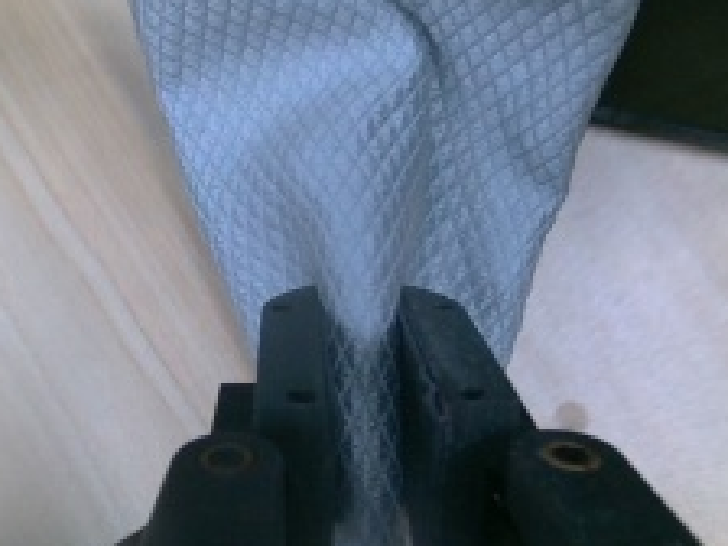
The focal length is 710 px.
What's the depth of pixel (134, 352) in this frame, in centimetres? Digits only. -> 14.8
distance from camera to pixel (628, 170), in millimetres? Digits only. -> 150
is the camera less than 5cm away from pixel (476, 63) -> no
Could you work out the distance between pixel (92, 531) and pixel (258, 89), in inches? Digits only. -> 4.0
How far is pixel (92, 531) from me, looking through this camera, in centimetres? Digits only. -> 14.5
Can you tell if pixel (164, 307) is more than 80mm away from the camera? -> yes
